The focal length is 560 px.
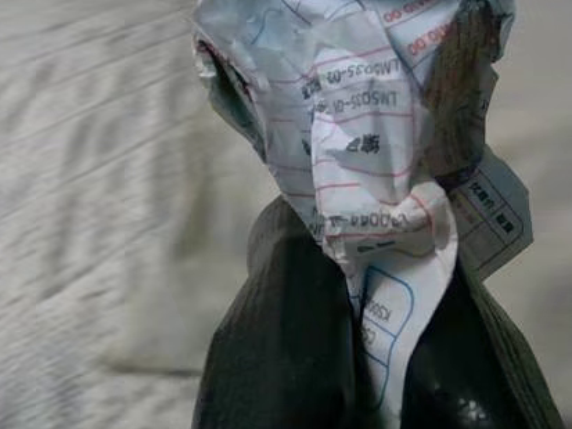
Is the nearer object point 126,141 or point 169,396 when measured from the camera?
point 169,396

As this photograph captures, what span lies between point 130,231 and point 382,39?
33.2 cm

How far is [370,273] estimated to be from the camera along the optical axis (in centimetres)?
6.6

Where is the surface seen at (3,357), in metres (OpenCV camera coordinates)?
(-0.142, 0.072, 0.292)

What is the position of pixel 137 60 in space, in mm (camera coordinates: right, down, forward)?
(-168, -174, 630)

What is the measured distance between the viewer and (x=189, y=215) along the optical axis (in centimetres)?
29.3

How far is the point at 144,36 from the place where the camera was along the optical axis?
27.35 inches

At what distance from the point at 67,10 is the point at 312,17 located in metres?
0.861

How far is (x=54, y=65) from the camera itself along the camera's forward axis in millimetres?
631

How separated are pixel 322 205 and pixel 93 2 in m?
0.886

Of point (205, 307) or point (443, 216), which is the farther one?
point (205, 307)

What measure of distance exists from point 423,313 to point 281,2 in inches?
1.64

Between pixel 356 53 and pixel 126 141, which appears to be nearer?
pixel 356 53

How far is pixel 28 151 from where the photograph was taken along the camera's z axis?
1.551 ft

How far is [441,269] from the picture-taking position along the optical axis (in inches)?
2.42

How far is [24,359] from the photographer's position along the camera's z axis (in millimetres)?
291

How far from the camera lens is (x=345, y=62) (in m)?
0.066
